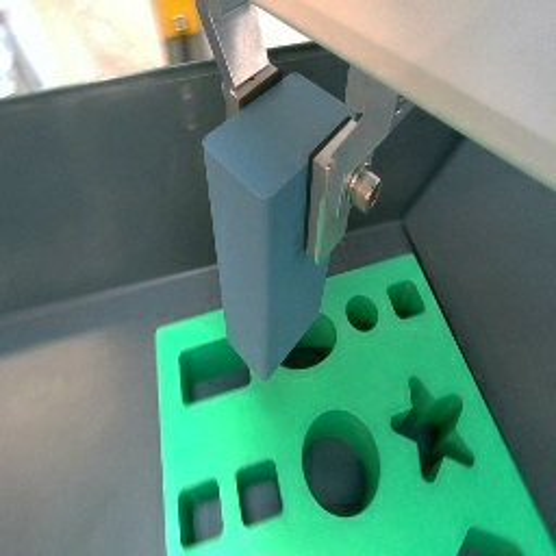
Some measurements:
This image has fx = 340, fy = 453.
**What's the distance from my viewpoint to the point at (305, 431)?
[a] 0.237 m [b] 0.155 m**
[a] 0.237 m

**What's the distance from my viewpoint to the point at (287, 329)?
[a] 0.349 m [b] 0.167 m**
[b] 0.167 m

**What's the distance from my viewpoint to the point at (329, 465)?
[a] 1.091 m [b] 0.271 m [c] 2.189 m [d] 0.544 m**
[b] 0.271 m

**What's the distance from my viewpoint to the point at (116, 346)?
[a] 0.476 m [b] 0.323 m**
[b] 0.323 m

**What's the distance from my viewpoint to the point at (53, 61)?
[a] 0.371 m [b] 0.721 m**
[a] 0.371 m

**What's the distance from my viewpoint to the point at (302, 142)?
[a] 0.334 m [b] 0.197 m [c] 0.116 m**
[c] 0.116 m

